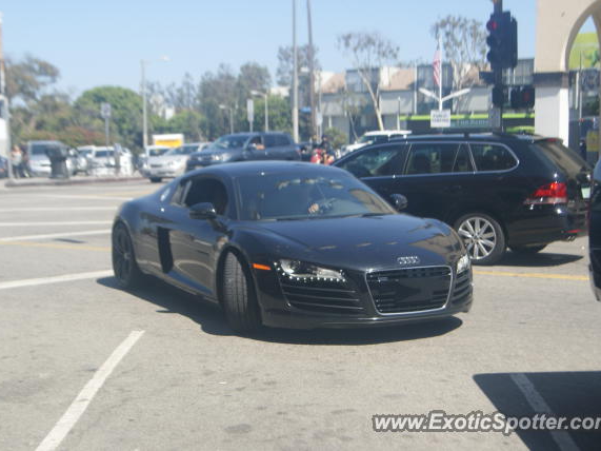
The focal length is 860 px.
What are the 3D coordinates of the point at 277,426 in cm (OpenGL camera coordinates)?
(-13, -117, -498)

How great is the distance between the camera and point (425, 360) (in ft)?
20.9

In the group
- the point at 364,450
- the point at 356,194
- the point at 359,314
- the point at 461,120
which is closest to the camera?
the point at 364,450

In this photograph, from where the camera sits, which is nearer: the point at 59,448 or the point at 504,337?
the point at 59,448

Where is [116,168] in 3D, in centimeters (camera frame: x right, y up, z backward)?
(-868, 270, -4031)

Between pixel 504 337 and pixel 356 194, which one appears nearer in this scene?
pixel 504 337

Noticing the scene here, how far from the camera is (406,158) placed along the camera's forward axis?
39.3ft

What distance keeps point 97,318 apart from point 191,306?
1.00 m

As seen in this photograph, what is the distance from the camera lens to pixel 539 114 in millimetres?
21869

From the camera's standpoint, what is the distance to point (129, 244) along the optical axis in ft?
31.3

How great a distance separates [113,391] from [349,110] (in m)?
73.7

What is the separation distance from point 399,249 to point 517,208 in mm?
4529

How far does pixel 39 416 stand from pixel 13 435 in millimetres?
342

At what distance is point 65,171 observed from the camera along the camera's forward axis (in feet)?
122

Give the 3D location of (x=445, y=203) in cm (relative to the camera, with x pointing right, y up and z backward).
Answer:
(193, 29, -1142)

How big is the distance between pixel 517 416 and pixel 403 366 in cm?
127

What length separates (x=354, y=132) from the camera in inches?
3071

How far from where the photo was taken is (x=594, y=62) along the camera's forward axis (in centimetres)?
5256

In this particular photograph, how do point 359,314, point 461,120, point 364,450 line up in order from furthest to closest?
1. point 461,120
2. point 359,314
3. point 364,450

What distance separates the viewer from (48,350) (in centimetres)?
701

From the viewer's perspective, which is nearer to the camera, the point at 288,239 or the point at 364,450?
the point at 364,450

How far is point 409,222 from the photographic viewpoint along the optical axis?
770cm

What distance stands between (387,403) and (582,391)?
4.25ft
